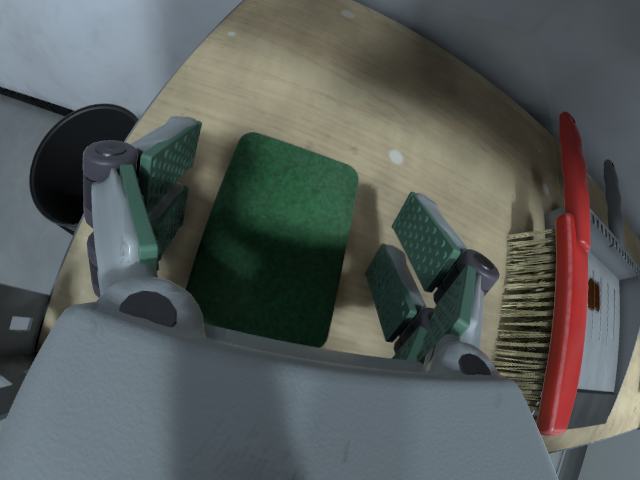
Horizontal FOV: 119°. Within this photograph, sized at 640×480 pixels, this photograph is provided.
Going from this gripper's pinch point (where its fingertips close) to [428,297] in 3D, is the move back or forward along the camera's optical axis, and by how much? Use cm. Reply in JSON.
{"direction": "forward", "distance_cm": 6.1}

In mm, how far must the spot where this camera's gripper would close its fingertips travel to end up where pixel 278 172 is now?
27

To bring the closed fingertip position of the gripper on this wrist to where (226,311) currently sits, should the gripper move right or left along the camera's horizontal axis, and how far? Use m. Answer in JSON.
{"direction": "left", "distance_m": 0.027}

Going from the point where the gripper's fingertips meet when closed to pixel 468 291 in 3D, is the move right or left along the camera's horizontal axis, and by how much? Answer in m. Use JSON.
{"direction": "right", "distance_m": 0.052}

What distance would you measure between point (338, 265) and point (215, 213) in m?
0.060

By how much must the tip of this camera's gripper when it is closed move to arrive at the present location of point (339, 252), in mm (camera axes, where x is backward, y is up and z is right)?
(-14, -16, 20)

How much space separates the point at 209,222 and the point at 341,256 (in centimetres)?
6.2

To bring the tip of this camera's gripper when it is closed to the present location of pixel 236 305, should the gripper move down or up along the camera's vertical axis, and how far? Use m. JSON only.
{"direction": "down", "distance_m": 0.038}

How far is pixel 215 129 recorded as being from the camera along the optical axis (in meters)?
0.173

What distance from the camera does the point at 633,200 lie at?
0.357 metres

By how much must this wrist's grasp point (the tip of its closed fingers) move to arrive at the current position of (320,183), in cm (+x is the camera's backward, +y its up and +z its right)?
(-2.0, 1.7, 1.2)

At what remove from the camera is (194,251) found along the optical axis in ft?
0.499

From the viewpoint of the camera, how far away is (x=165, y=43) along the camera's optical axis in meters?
0.387

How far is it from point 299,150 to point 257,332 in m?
0.089

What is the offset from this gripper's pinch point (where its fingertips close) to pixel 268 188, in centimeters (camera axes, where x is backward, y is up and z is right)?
(-1.1, 1.3, -1.2)

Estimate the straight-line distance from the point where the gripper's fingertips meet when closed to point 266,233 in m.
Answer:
0.015

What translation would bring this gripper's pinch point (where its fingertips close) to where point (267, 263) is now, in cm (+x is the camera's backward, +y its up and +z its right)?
(-0.2, -2.1, -1.1)

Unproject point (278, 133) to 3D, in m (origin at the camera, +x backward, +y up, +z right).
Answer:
(-0.186, 0.067, -0.026)

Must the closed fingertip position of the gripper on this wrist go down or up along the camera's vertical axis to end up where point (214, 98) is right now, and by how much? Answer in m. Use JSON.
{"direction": "up", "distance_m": 0.082}

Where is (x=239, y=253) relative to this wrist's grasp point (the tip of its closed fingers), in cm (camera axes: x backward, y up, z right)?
(0.0, -1.6, -2.3)
